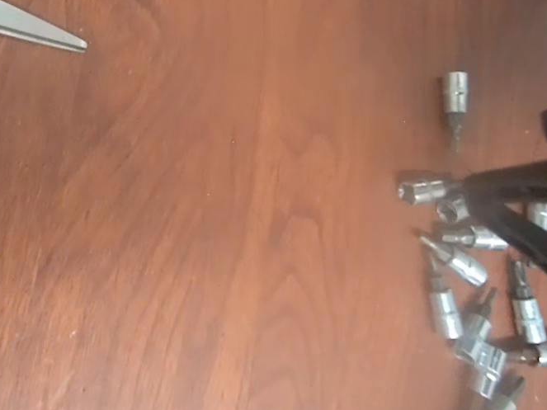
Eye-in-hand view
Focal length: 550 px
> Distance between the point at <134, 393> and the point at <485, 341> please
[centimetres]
Around 15.9 centimetres
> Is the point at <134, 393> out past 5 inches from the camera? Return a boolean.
True
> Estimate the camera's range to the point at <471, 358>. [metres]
Around 0.268 metres
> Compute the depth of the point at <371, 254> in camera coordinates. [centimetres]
Around 24.9 centimetres
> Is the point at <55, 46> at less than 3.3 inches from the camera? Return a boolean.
False
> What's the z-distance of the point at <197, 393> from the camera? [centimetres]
Around 20.9 centimetres
